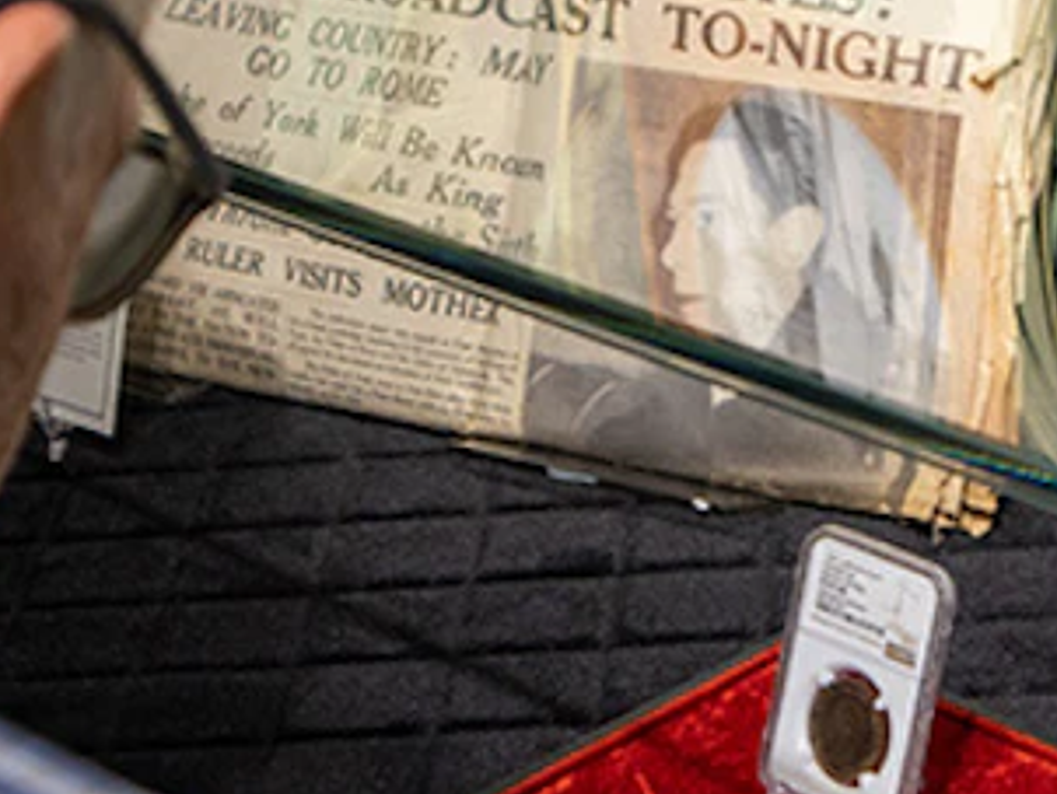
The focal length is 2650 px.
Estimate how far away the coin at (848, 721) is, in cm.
98.6
